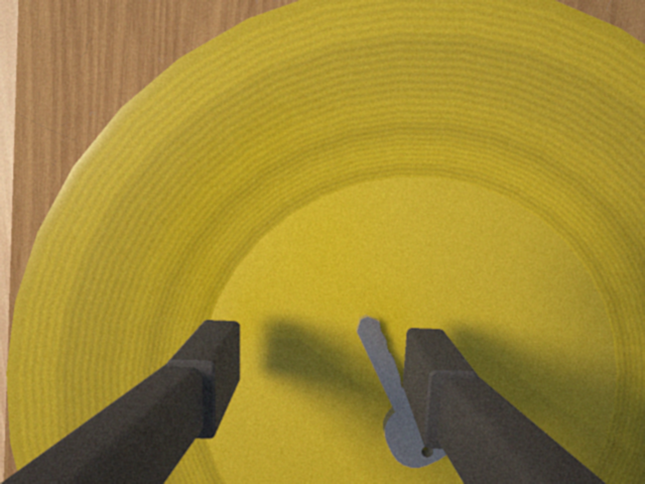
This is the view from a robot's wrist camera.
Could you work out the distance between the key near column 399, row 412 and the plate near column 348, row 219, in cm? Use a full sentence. As the crow flies, the key near column 399, row 412 to the plate near column 348, row 219 is 6.4 cm.
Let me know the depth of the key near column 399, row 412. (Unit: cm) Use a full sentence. The camera sees the key near column 399, row 412 at a depth of 12.3 cm.
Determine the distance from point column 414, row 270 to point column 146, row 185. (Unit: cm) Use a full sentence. From point column 414, row 270 to point column 146, row 185 it is 8.4 cm.
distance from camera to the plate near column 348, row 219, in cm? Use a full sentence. The distance from the camera to the plate near column 348, row 219 comes out to 12.1 cm.
